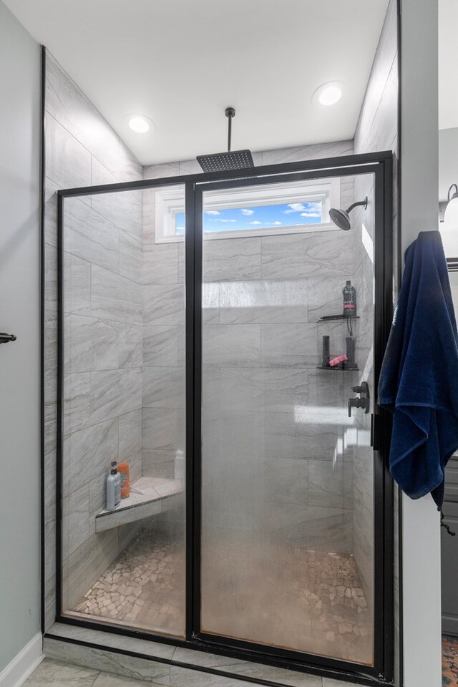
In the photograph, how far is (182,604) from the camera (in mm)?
1419

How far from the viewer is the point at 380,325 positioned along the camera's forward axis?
127 cm

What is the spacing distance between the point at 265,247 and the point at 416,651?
5.03ft

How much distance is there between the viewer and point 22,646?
1.35 meters

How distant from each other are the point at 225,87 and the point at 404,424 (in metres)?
1.75

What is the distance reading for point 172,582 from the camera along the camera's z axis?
1442 mm

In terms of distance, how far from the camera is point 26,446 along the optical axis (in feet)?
4.55

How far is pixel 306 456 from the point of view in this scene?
136cm

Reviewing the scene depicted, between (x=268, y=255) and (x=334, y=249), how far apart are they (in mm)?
261

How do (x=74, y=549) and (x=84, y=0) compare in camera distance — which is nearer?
(x=84, y=0)

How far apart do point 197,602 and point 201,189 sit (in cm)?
171

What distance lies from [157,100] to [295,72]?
2.35 ft

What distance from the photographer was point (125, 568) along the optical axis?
1.52 metres

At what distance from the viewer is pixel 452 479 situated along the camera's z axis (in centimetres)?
153

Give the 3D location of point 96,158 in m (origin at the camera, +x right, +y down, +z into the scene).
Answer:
(-0.72, -1.01, 1.85)

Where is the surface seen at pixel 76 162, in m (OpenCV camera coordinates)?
(-0.76, -0.90, 1.68)

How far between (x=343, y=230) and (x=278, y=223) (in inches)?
10.2

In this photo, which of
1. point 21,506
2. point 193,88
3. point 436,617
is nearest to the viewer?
point 436,617

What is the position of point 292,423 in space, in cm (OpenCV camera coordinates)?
(25, 32, 136)

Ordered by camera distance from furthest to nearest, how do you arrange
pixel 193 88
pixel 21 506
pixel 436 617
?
1. pixel 193 88
2. pixel 21 506
3. pixel 436 617

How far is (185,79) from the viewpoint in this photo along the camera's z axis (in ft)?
5.41

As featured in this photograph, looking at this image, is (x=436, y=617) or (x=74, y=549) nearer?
(x=436, y=617)

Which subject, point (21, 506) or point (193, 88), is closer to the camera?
point (21, 506)
